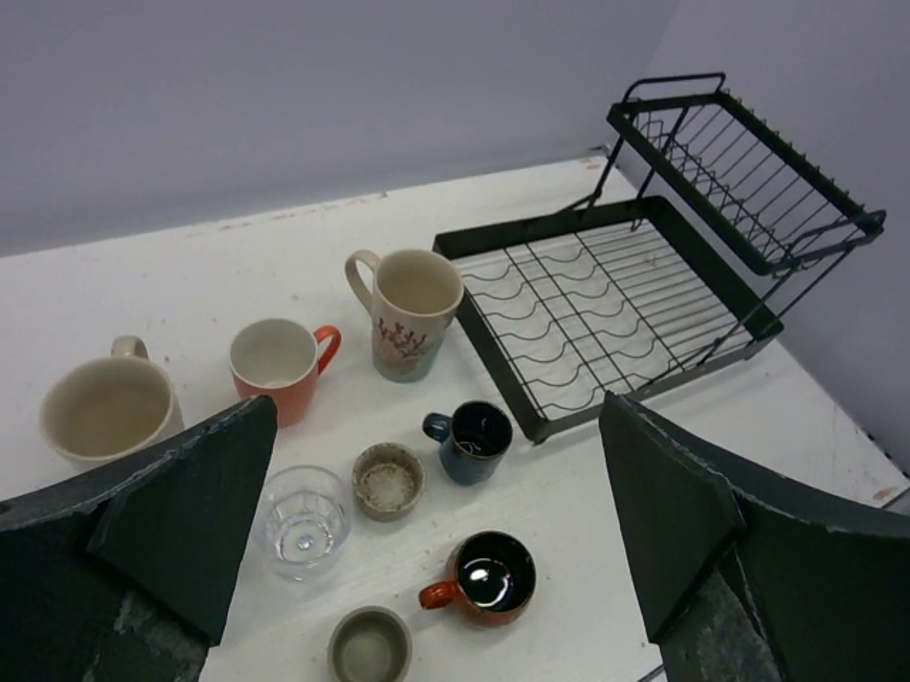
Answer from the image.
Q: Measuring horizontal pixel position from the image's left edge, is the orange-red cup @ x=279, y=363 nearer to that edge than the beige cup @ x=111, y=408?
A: no
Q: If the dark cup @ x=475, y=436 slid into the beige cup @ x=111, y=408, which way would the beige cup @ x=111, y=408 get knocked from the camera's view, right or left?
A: left
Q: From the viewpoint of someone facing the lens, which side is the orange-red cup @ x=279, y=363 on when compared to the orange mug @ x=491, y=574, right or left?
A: right
